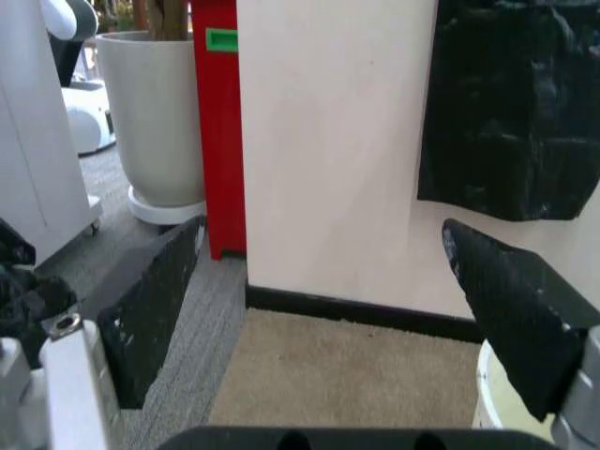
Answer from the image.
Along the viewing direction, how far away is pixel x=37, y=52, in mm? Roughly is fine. Approximately 788 mm
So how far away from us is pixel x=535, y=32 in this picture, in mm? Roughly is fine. Approximately 486 mm
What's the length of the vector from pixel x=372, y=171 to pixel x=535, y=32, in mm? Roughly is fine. Approximately 319 mm
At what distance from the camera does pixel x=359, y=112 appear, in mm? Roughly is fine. Approximately 628 mm
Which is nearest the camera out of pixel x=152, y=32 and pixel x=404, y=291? Pixel x=404, y=291
